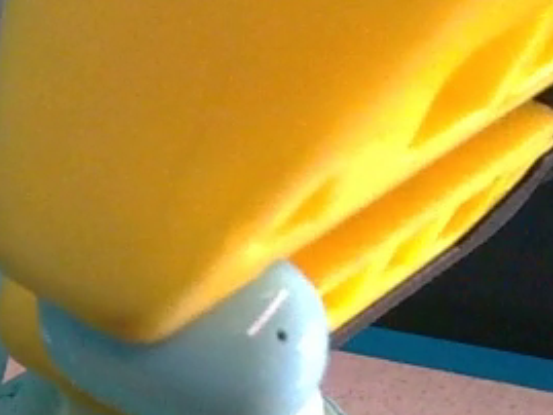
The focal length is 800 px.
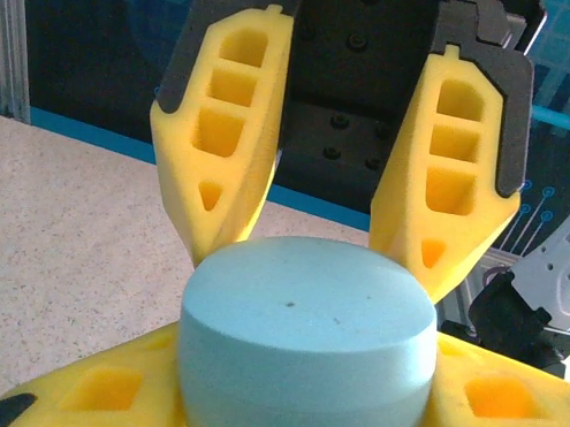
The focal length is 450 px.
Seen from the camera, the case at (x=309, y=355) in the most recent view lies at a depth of 57 millimetres.
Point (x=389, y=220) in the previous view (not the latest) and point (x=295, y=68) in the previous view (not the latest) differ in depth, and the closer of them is point (x=295, y=68) in the previous view (not the latest).
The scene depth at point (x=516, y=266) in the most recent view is 402 millimetres.
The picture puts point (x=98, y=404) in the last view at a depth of 69 millimetres.
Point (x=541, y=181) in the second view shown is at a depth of 661 millimetres.
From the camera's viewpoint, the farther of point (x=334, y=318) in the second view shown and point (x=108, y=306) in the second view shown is point (x=108, y=306) in the second view shown.
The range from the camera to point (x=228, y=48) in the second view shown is 107 millimetres.
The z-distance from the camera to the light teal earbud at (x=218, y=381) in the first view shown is 50 millimetres.
